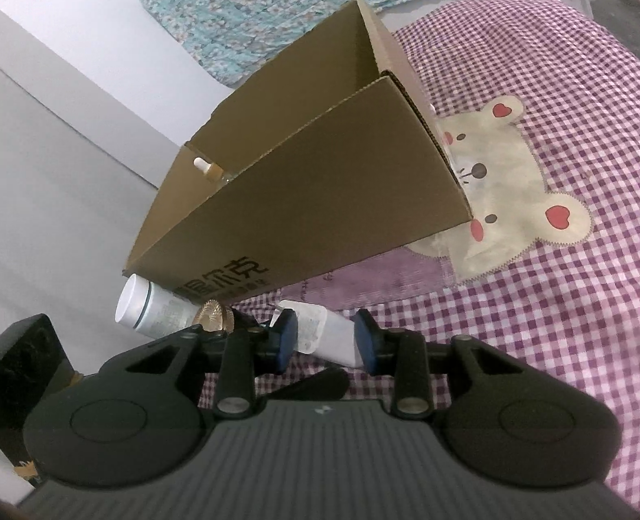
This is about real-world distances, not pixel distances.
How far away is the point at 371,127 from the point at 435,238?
0.099 meters

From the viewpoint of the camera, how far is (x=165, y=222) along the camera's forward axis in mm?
342

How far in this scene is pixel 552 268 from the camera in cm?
13.2

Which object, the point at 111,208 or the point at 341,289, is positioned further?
the point at 111,208

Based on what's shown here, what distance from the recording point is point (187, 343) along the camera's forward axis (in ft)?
0.271

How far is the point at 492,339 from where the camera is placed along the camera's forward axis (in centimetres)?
14.2

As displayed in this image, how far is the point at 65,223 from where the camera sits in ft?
2.835

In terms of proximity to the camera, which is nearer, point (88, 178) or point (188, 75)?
point (88, 178)

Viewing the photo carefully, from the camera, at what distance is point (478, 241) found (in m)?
0.173

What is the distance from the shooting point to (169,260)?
0.244 metres

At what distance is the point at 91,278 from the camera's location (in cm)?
93.5

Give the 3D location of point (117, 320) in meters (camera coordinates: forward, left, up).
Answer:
(0.243, 0.196, -0.061)

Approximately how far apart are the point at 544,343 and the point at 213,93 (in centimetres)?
151.7

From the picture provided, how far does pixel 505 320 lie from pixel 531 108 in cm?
17.3

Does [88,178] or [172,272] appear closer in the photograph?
[172,272]

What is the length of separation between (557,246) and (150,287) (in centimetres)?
32.4

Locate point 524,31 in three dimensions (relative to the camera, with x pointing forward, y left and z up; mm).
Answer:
(202, -225, 248)

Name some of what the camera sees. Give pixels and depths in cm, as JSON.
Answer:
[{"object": "checked bed cover", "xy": [564, 321], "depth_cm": 11.7}, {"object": "white bottle", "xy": [152, 309], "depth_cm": 25.0}]
